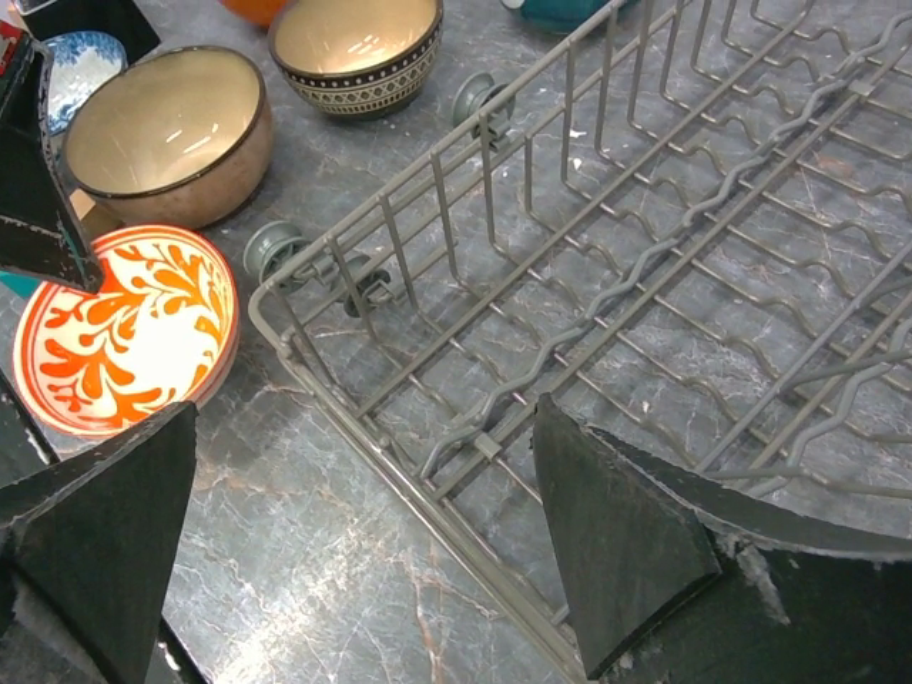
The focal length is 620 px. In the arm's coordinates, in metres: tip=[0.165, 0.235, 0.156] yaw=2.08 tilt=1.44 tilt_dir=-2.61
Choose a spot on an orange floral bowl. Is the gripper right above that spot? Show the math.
Orange floral bowl: pixel (123, 349)
Going straight down, the gripper lands at: (436, 553)
Error right in the image ≈ -0.163 m
Error up in the image ≈ 0.110 m
Image right, in the arm's axes = (cos(yaw), sin(yaw)) = (cos(2.08), sin(2.08)) = (-0.487, 0.873)
Image up, in the arm's axes = (-sin(yaw), cos(yaw)) = (-0.873, -0.487)
Move = error right × image right + error up × image up = -0.163 × (-0.487, 0.873) + 0.110 × (-0.873, -0.487) = (-0.017, -0.196) m
Target = tip + move = (0.165, 0.235) + (-0.017, -0.196) = (0.148, 0.039) m
Distance to move = √((-0.017)² + (-0.196)²) = 0.197 m
Lined up (within 0.02 m)? 0.197 ≥ 0.02, so no
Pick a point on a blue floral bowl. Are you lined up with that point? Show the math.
Blue floral bowl: pixel (86, 50)
Going straight down, the gripper lands at: (436, 553)
Error right in the image ≈ -0.237 m
Error up in the image ≈ 0.367 m
Image right, in the arm's axes = (cos(yaw), sin(yaw)) = (cos(2.08), sin(2.08)) = (-0.487, 0.873)
Image up, in the arm's axes = (-sin(yaw), cos(yaw)) = (-0.873, -0.487)
Move = error right × image right + error up × image up = -0.237 × (-0.487, 0.873) + 0.367 × (-0.873, -0.487) = (-0.205, -0.386) m
Target = tip + move = (0.165, 0.235) + (-0.205, -0.386) = (-0.040, -0.151) m
Distance to move = √((-0.205)² + (-0.386)²) = 0.437 m
Lined up (within 0.02 m)? 0.437 ≥ 0.02, so no
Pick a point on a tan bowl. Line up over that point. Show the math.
Tan bowl: pixel (170, 134)
Going straight down, the gripper lands at: (436, 553)
Error right in the image ≈ -0.162 m
Error up in the image ≈ 0.276 m
Image right, in the arm's axes = (cos(yaw), sin(yaw)) = (cos(2.08), sin(2.08)) = (-0.487, 0.873)
Image up, in the arm's axes = (-sin(yaw), cos(yaw)) = (-0.873, -0.487)
Move = error right × image right + error up × image up = -0.162 × (-0.487, 0.873) + 0.276 × (-0.873, -0.487) = (-0.162, -0.276) m
Target = tip + move = (0.165, 0.235) + (-0.162, -0.276) = (0.003, -0.041) m
Distance to move = √((-0.162)² + (-0.276)²) = 0.320 m
Lined up before moving (within 0.02 m)? 0.320 ≥ 0.02, so no
